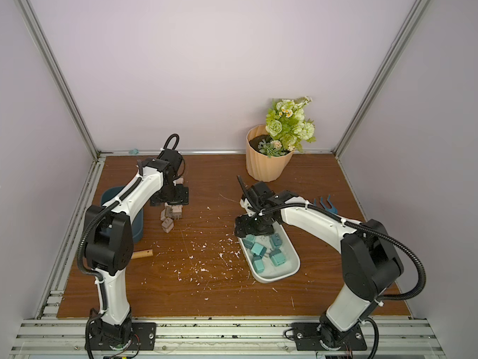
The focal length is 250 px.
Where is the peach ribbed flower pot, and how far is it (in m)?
(261, 167), 1.031 m
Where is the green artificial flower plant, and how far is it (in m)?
(287, 124), 0.944 m
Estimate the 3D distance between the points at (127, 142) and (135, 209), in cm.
73.5
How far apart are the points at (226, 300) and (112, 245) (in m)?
0.476
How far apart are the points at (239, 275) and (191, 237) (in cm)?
21.6
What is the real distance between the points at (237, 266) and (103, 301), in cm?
45.6
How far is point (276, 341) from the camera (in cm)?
74.5
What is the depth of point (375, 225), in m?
0.491
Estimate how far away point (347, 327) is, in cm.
61.3
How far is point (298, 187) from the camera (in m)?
1.112
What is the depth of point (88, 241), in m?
0.527
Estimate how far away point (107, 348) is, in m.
0.732
